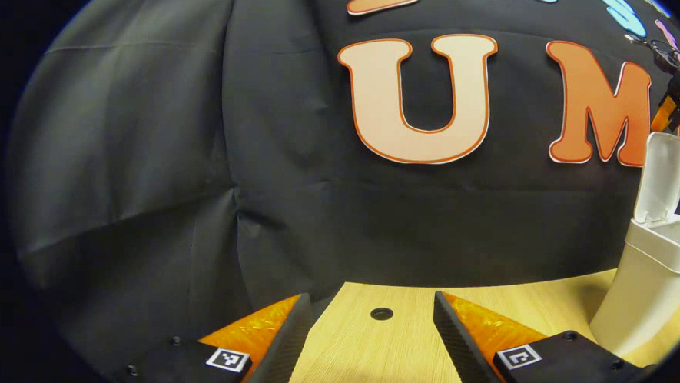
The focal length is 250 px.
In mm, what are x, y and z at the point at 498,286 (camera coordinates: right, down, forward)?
(439, 311, 543)

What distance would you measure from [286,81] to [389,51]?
0.236 meters

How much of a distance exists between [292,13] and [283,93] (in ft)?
0.845

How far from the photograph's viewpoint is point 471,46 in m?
0.352

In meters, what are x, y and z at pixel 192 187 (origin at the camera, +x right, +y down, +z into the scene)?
(-0.305, -0.009, 0.442)

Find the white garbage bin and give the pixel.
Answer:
[651,278]

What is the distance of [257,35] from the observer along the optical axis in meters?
0.452

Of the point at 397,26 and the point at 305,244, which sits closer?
the point at 397,26

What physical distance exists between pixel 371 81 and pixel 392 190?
271mm

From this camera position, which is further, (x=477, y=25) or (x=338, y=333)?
(x=338, y=333)

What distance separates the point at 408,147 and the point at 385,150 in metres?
0.050

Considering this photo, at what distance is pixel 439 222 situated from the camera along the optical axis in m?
0.524

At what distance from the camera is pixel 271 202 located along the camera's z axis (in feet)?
1.749

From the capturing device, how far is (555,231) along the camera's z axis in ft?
1.359

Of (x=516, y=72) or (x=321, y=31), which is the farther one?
(x=321, y=31)

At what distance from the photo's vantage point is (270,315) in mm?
116

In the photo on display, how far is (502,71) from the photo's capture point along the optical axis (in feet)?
1.145

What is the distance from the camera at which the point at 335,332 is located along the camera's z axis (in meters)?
0.512
